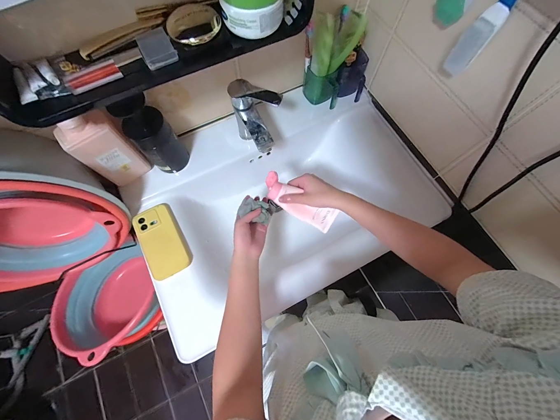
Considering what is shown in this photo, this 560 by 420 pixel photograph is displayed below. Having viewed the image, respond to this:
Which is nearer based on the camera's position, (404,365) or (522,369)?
(522,369)

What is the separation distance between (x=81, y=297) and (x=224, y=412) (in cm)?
78.7

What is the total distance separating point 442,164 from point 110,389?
1858mm

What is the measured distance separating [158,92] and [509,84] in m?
0.626

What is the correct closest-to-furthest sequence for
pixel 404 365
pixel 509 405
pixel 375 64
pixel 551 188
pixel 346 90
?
1. pixel 509 405
2. pixel 404 365
3. pixel 551 188
4. pixel 375 64
5. pixel 346 90

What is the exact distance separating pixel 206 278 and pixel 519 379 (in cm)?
51.2

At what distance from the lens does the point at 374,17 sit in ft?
1.783

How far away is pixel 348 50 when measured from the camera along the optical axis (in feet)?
1.793

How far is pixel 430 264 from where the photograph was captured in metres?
0.380

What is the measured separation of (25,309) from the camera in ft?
4.470

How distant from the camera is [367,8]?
54.8 centimetres

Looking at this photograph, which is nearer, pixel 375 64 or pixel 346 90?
pixel 375 64

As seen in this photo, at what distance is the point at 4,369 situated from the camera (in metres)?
1.224

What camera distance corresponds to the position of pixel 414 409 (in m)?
0.181

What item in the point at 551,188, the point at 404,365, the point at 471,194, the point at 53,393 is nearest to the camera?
the point at 404,365

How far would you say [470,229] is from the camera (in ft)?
1.846

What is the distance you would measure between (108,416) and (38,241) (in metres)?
1.252

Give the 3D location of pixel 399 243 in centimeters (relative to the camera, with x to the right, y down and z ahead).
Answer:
(20.4, 5.8, 40.6)

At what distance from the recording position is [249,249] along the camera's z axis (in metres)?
0.454

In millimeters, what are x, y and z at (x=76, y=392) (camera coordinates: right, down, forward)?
(-1088, 976, 1271)

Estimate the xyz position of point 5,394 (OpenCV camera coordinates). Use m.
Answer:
(-1.393, 0.937, 1.209)

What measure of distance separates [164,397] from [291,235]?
1235 mm
